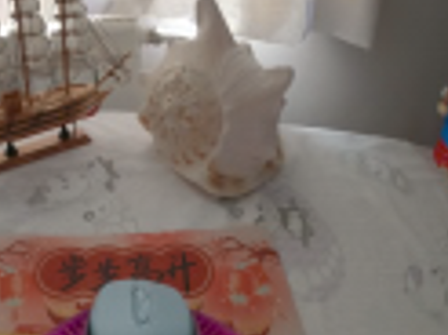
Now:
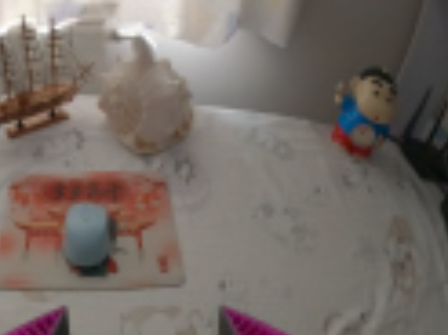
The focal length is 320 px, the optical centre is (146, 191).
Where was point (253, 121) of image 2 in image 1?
[354, 145]
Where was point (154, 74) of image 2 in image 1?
[239, 57]
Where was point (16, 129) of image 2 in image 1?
[5, 157]
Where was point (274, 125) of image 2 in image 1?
[379, 149]
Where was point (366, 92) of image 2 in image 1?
out of view
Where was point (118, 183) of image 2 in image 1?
[189, 254]
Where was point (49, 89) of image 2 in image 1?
[57, 92]
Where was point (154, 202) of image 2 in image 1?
[262, 287]
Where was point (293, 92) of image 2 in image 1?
[370, 113]
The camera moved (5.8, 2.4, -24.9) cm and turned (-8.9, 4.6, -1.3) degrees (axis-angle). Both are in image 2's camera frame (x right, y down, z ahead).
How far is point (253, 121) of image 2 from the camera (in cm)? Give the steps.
Same point in image 1: (354, 145)
Lens distortion: too large to triangulate
Depth by eye ≈ 68.1 cm
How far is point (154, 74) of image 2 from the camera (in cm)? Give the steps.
Same point in image 1: (239, 57)
Lens distortion: too large to triangulate
Depth by eye ≈ 52.1 cm
